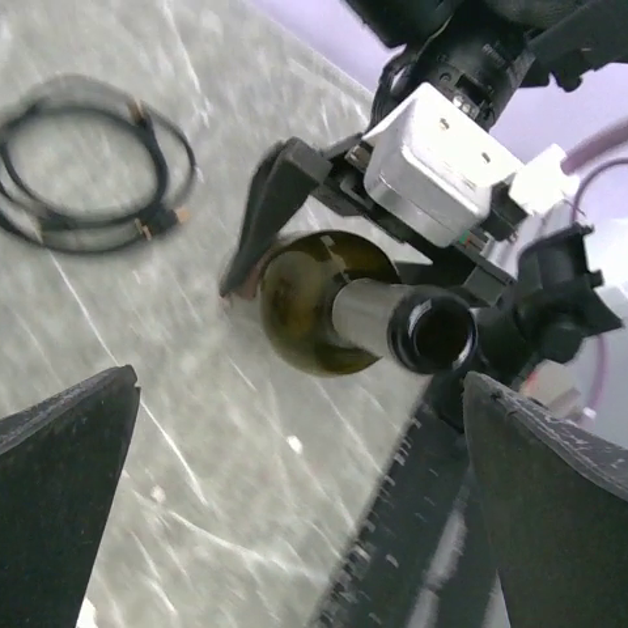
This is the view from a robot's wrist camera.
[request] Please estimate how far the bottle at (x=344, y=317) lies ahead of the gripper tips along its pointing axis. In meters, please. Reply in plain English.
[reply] The forward offset of the bottle at (x=344, y=317) from the gripper's fingertips along the approach axis is 0.063 m.
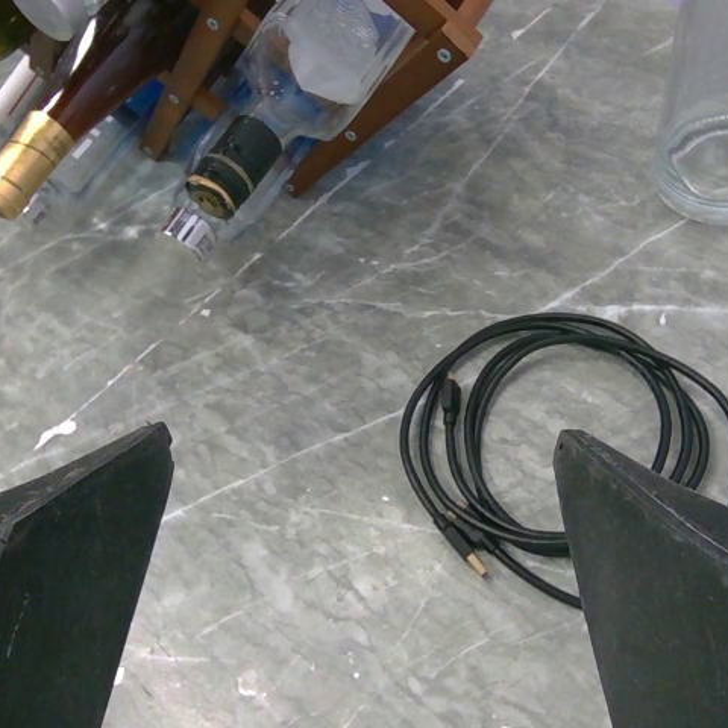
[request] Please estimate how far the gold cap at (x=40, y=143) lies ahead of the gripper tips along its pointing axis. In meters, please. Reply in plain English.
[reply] The forward offset of the gold cap at (x=40, y=143) from the gripper's fingertips along the approach axis is 0.269 m.
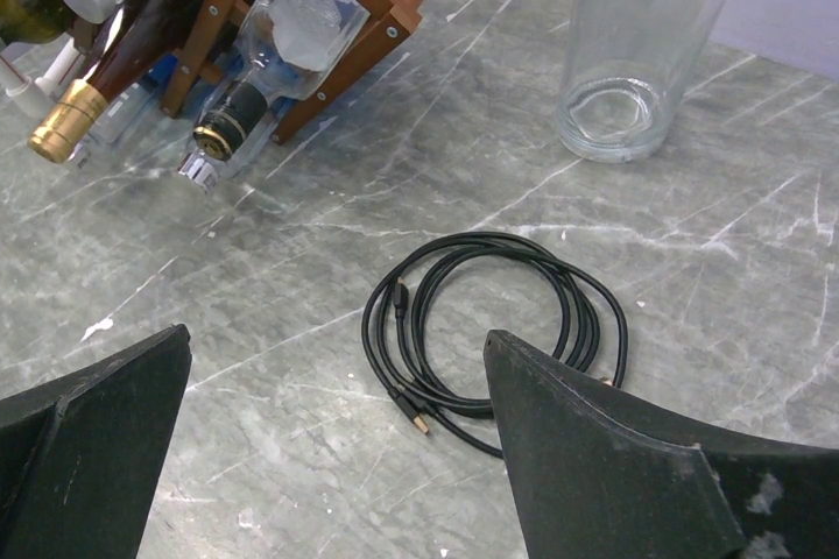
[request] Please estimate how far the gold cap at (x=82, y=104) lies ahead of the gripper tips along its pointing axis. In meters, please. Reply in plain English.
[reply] The forward offset of the gold cap at (x=82, y=104) from the gripper's fingertips along the approach axis is 0.270 m.
